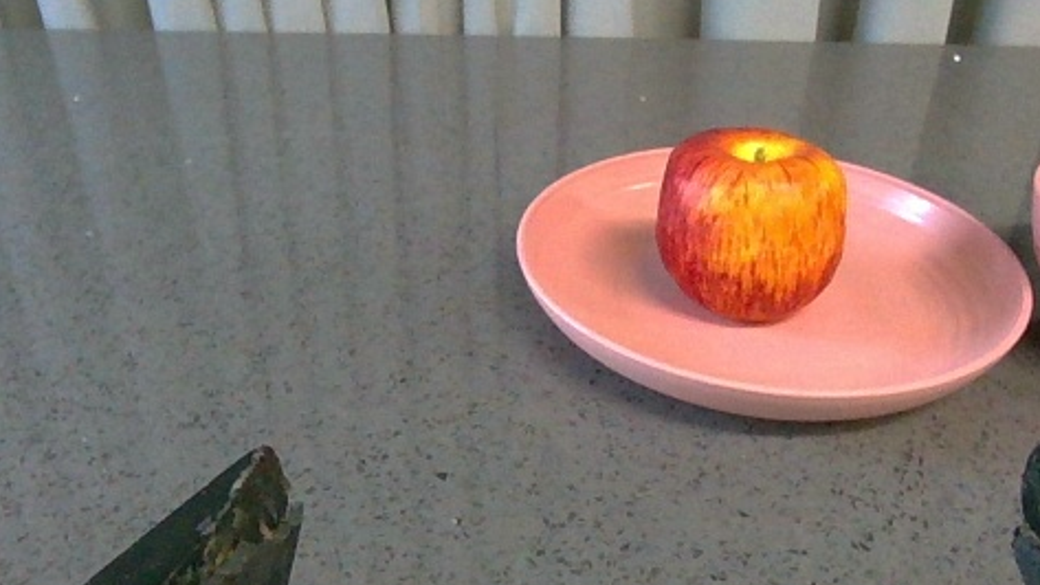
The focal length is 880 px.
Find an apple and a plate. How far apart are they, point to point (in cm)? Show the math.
Apple: pixel (750, 225), depth ≈ 30.0 cm
Plate: pixel (913, 339), depth ≈ 32.9 cm
Offset in the image plane ≈ 7.9 cm
Depth offset = 32.9 - 30.0 = 2.9 cm
Straight-line distance = √(offset in the image plane² + depth offset²) = √(7.9² + 2.9²) = 8.4 cm
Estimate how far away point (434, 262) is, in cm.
38.5
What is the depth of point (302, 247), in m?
0.397
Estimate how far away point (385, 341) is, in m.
0.332
